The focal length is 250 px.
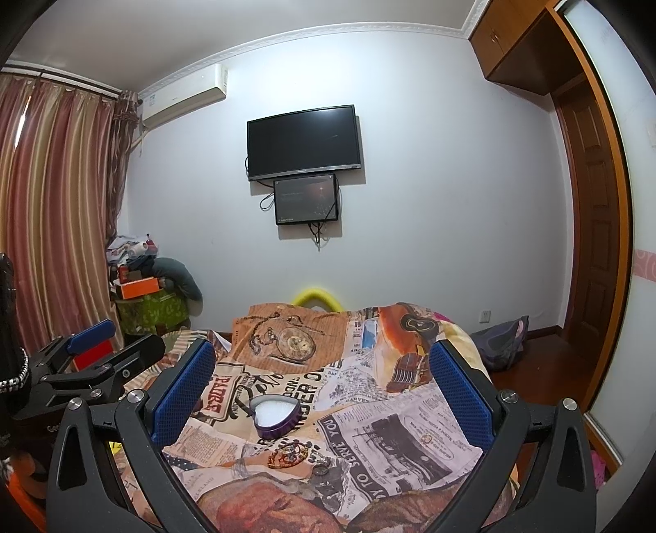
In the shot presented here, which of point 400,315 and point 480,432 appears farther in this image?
point 400,315

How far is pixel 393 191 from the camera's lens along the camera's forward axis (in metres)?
1.490

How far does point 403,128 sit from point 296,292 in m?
1.323

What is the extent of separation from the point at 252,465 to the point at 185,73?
258.6 cm

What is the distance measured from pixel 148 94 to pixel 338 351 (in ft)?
8.852

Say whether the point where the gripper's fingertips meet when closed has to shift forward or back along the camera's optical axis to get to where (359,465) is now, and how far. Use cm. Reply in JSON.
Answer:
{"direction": "forward", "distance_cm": 14.7}

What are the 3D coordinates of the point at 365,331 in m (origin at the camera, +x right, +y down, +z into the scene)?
(0.173, 0.223, 0.916)

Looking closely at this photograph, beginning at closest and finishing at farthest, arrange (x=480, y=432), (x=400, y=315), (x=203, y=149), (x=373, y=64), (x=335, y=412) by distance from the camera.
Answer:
1. (x=480, y=432)
2. (x=335, y=412)
3. (x=400, y=315)
4. (x=373, y=64)
5. (x=203, y=149)

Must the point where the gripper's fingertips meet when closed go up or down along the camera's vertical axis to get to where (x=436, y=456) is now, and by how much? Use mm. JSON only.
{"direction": "down", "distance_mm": 249}

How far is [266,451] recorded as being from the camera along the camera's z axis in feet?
1.010

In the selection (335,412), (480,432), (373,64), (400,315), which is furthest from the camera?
(373,64)

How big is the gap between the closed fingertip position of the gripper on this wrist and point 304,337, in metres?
0.744

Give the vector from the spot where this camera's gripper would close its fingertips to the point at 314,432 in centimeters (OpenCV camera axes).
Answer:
(-1.0, 22.7, 22.4)

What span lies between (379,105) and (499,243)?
4.065 ft

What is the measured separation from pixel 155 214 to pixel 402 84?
2178 millimetres

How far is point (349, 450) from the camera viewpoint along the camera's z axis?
312 mm

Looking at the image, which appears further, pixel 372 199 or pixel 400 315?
pixel 372 199

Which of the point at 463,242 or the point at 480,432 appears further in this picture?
the point at 463,242

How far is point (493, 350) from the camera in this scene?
1.253m

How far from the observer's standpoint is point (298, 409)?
16.90 inches

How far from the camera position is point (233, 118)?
5.112 feet

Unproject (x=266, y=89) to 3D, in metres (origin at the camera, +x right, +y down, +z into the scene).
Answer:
(-0.390, -1.329, 1.479)

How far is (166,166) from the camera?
1.713 meters

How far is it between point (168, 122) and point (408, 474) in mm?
2566

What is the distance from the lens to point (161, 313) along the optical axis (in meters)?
1.521

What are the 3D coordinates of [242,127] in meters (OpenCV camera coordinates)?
(-0.560, -1.038, 1.564)

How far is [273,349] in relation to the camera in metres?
0.769
